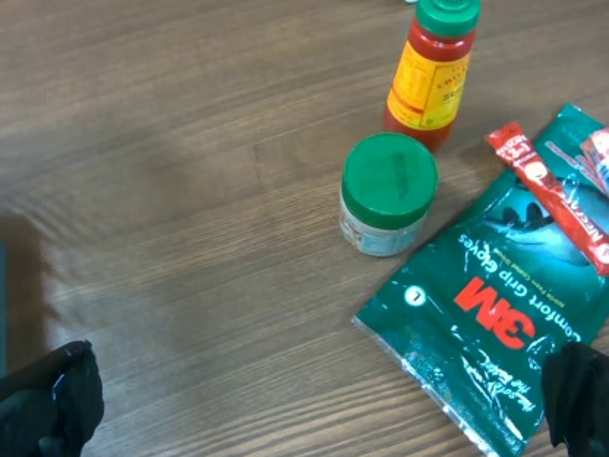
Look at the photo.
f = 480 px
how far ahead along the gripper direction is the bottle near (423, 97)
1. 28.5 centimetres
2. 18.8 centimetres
1
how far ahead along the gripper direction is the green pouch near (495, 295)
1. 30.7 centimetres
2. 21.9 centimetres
2
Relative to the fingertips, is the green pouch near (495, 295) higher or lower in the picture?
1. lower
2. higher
2
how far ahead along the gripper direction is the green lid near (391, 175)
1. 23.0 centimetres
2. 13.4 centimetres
1
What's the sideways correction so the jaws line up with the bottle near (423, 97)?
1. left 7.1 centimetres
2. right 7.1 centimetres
2
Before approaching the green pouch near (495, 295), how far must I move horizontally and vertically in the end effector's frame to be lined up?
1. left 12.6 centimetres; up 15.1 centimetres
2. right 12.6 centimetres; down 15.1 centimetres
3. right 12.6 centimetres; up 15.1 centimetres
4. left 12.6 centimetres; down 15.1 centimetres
2
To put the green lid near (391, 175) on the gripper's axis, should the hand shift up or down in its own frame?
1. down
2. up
1
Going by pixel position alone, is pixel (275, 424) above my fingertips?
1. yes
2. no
2
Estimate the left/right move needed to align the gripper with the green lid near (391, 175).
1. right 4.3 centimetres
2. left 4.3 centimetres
1
